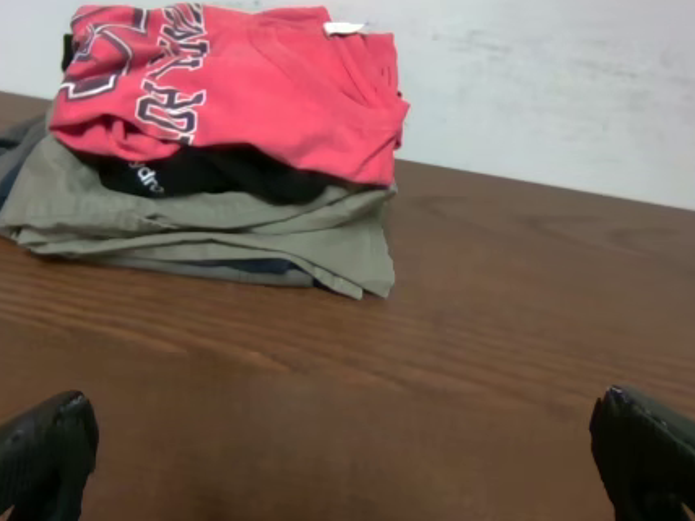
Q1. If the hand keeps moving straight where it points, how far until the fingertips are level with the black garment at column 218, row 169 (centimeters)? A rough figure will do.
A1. 28 cm

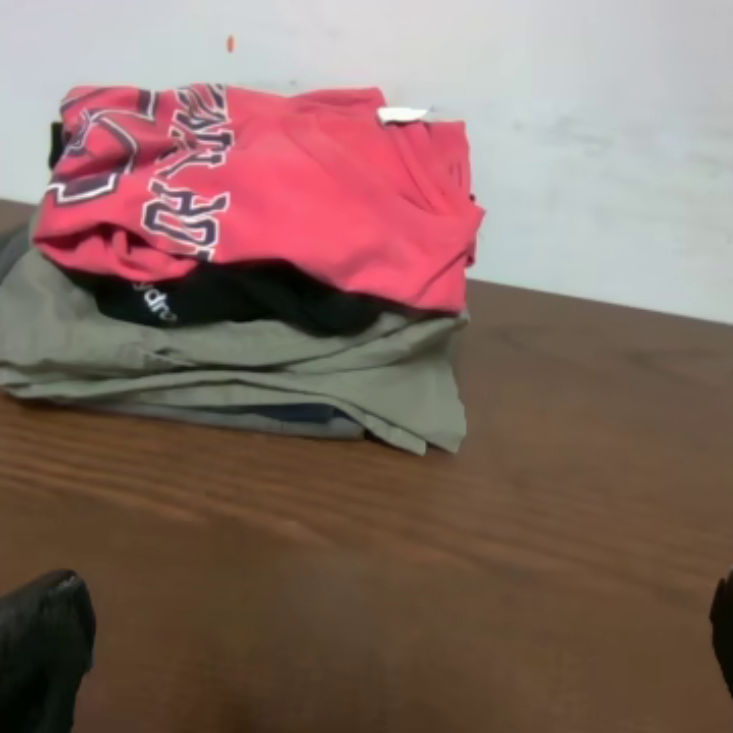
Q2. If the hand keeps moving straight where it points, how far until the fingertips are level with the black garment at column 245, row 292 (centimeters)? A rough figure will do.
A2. 28 cm

